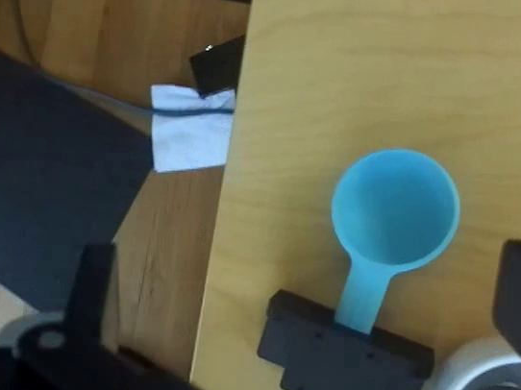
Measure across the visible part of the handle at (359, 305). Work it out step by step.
True size ≈ 4.0 cm
Edges: (351, 329), (374, 265)
Size in the image = √((374 - 351)² + (329 - 265)²) = 68 px
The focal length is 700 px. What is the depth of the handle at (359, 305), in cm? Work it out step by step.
Distance from the camera = focal length × true size / size in the image = 700 × 4.0 / 68 = 41.2 cm
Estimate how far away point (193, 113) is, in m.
1.263
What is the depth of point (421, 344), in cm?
43.4
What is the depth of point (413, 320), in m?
0.436
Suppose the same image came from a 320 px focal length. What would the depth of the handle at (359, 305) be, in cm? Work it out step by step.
Distance from the camera = focal length × true size / size in the image = 320 × 4.0 / 68 = 18.8 cm
